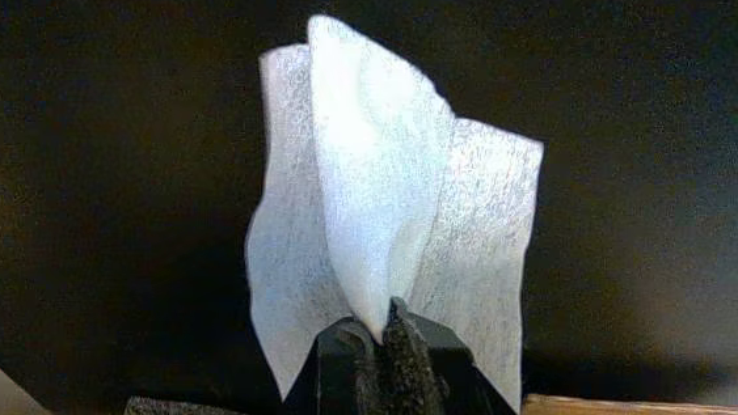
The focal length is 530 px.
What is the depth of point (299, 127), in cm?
11.4
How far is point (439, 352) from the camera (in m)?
0.077
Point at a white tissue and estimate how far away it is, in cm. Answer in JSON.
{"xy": [395, 197], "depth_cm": 10.5}
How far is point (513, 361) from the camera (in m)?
0.134
